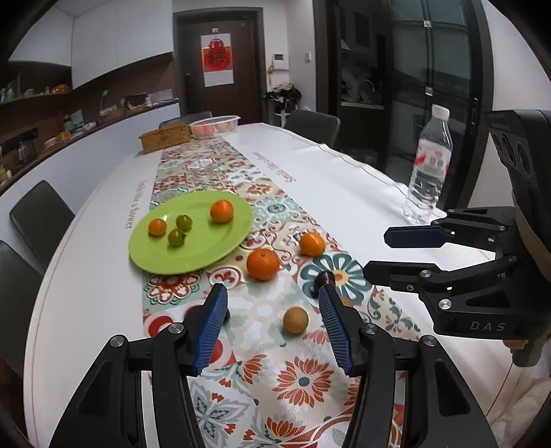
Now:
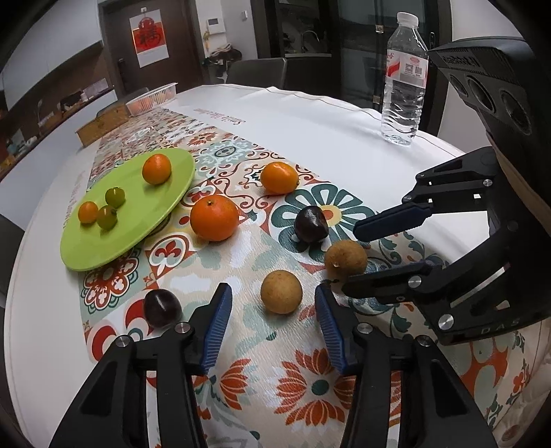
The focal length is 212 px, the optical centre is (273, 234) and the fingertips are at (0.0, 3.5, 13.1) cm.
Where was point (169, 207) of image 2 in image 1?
[231, 248]
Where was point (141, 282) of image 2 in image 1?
[201, 293]
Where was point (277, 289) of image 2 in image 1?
[293, 317]
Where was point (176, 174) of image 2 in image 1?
[237, 221]
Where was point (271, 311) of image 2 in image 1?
[287, 330]
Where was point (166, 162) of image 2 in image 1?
[230, 209]
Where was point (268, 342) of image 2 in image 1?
[280, 348]
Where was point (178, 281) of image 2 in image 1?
[230, 299]
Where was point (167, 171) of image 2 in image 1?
[230, 215]
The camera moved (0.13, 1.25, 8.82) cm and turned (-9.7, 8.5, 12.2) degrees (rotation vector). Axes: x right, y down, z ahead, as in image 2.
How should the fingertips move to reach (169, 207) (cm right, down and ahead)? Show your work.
Match in image 1: (231, 248)
Lens distortion: too large to triangulate
Estimated depth ≈ 17.9 cm
Right of the camera ≈ -9.6 cm
Down from the camera ≈ -2.5 cm
From the fingertips = (right, down, depth) - fingertips = (-9.6, -2.5, 17.9) - (0.0, 3.5, 13.1) = (-9.6, -6.0, 4.8) cm
Is that point where the fingertips would close? no
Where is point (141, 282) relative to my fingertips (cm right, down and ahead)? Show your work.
Match in image 1: (201, 293)
Lens distortion: too large to triangulate
Estimated depth ≈ 15.4 cm
Right of the camera ≈ -11.3 cm
Down from the camera ≈ 4.1 cm
From the fingertips = (right, down, depth) - fingertips = (-11.3, 4.1, 15.4) - (0.0, 3.5, 13.1) = (-11.3, 0.6, 2.3) cm
Is that point where the fingertips would close? no
